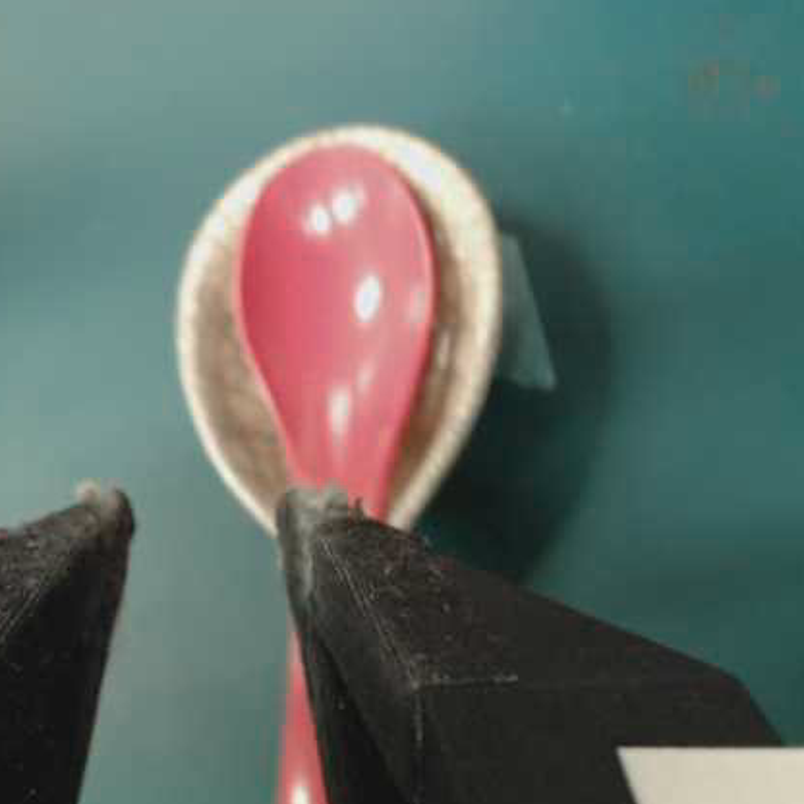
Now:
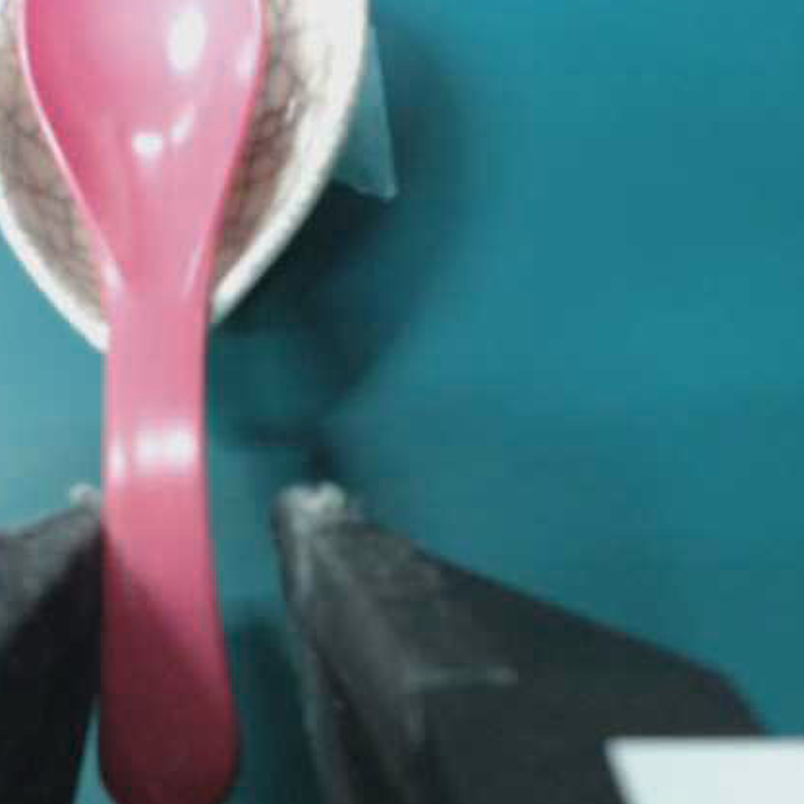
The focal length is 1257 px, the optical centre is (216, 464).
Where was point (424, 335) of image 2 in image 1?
[598, 506]
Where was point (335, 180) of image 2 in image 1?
[497, 379]
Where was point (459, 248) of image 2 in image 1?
[619, 423]
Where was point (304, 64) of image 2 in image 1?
[457, 298]
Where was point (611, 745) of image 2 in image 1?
on the gripper
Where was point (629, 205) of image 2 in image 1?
[772, 362]
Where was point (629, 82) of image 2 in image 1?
[756, 248]
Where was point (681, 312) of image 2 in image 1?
out of view
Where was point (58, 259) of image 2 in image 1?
[270, 491]
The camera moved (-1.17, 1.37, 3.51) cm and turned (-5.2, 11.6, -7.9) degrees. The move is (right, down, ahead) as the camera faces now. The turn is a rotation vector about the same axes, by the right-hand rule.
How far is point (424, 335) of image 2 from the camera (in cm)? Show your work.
Same point in image 1: (598, 506)
Lens distortion: small
With the camera's turn undone = (598, 506) rotated by (5.2, -11.6, 7.9) degrees = (332, 425)
Parallax in x = 332 − 424 = -92 px
Pixels from centre = 332 − 216 = 116 px
Depth = (focal length × move right − pixels from centre × move ahead) / parallax = (1257 × (-1.17) − 116 × 3.51) / (-92) = (-1470.69 − 407.16) / (-92) = -1877.85 / (-92) = 20.4 cm
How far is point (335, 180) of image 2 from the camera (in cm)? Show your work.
Same point in image 1: (497, 379)
Lens distortion: small
With the camera's turn undone = (497, 379) rotated by (5.2, -11.6, 7.9) degrees = (257, 289)
Parallax in y = 289 − 180 = 109 px
Pixels from centre = 289 − 464 = -175 px
Depth = (focal length × move down − pixels from centre × move ahead) / parallax = (1257 × 1.37 − (-175) × 3.51) / 109 = (1722.09 − (-614.25)) / 109 = 2336.34 / 109 = 21.4 cm
